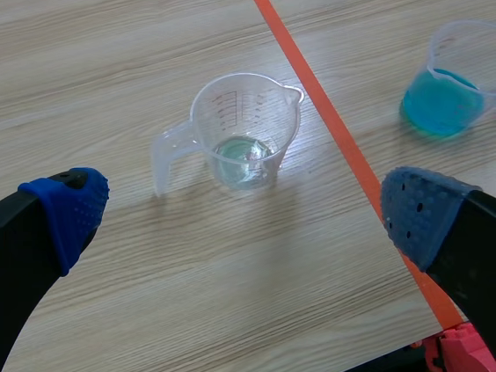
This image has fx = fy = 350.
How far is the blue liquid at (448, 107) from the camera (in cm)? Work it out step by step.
True size ≈ 6.9 cm
Edges: (410, 86), (473, 121)
Size in the image = √((473 − 410)² + (121 − 86)²) = 72 px
Distance from the camera = focal length × true size ÷ size in the image = 350 × 6.9 ÷ 72 = 33.5 cm
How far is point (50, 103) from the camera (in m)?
0.417
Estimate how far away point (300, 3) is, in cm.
47.7
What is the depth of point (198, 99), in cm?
30.8
